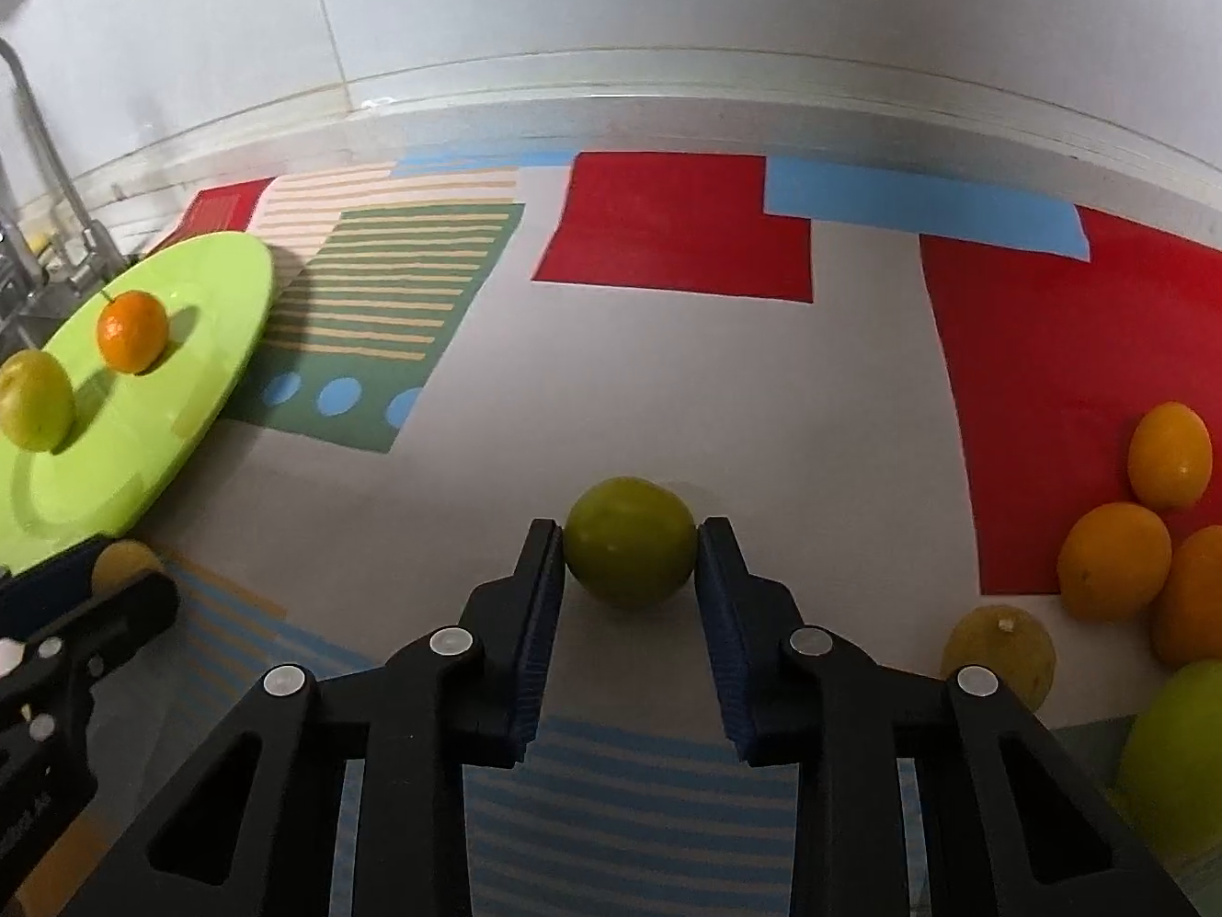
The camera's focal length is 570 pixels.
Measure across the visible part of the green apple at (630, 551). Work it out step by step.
True size ≈ 2.8 cm
Edge pixels: (630, 477), (630, 608)
Size in the image = 608 − 477 = 131 px
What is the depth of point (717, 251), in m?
0.213
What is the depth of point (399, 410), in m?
0.175
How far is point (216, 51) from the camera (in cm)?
25.0
